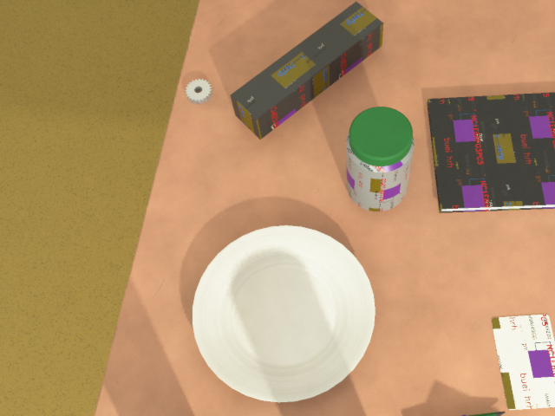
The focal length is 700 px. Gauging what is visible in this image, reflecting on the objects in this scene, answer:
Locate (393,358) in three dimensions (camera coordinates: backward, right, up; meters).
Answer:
(-0.663, 0.109, -0.142)

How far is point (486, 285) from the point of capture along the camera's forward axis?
2.250ft

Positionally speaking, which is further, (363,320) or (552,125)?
(552,125)

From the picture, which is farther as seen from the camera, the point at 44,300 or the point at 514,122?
the point at 44,300

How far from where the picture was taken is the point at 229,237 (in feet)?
2.407

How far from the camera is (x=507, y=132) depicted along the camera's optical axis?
2.451 feet

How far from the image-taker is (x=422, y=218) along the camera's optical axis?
0.723 metres

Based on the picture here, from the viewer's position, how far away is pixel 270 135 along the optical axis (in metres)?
0.784

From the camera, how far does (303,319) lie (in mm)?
683

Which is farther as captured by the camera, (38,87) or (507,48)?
(38,87)

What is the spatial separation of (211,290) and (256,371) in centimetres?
9.1

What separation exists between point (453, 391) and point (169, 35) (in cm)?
140.8

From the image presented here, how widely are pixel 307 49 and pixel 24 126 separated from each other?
3.833 feet

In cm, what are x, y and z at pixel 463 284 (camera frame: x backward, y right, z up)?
(-68.8, 18.2, -7.5)

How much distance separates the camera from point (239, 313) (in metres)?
0.692

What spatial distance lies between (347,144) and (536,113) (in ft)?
0.765

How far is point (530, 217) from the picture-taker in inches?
28.06
